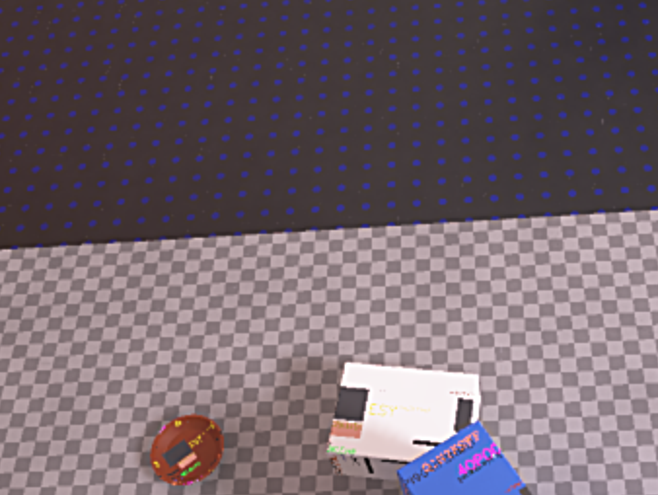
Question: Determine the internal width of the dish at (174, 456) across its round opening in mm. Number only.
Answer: 52

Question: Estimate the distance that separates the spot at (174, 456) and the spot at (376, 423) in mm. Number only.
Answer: 162

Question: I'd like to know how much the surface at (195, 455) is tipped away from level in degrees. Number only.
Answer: 0

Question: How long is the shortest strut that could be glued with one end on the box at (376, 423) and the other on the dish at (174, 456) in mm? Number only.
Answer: 84

